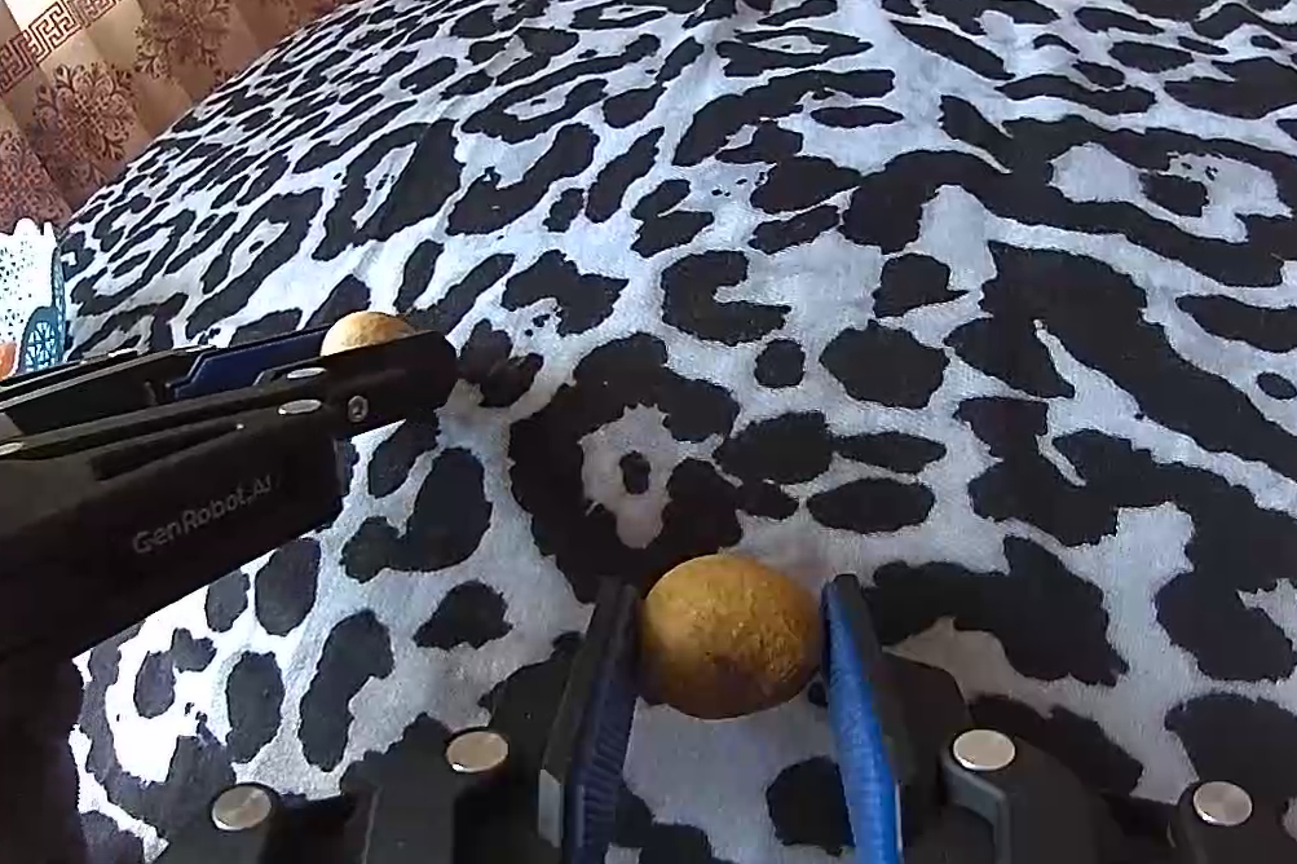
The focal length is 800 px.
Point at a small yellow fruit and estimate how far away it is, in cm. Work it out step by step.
Location: (733, 638)
Endpoints: (725, 553), (738, 716)
Apparent size = √((738 − 725)² + (716 − 553)²) = 164 px
Physical size ≈ 2.4 cm
Distance = focal length × physical size ÷ apparent size = 800 × 2.4 ÷ 164 = 11.7 cm
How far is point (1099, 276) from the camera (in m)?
0.168
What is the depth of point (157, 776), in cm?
14.4
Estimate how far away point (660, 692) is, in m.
0.112
